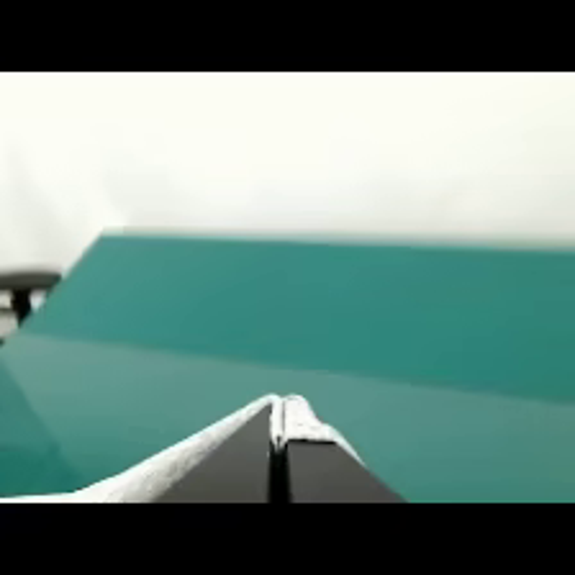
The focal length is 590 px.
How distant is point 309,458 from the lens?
12.2cm

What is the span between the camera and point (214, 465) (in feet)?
0.390

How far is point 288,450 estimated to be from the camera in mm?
130

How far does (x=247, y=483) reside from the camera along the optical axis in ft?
0.366
